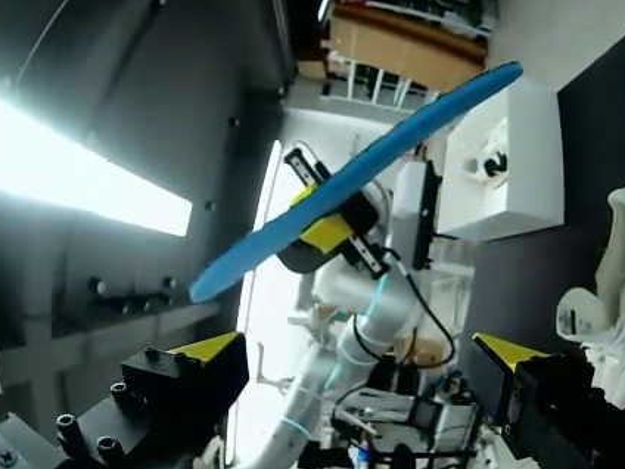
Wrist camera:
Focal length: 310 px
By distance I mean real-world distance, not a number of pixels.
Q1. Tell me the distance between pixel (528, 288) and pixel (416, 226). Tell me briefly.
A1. Straight line: 1.20 meters.

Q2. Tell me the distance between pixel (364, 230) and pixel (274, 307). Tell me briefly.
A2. Straight line: 4.85 meters.

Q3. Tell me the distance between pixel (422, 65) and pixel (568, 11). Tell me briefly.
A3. Straight line: 2.01 meters.

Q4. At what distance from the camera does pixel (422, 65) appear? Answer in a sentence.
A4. That's 3.03 meters.

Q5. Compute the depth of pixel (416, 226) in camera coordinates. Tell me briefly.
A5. Close to 1.71 meters.

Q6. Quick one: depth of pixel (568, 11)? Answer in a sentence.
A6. It's about 1.11 meters away.

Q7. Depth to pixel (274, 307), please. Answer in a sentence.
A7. It's about 4.95 meters away.

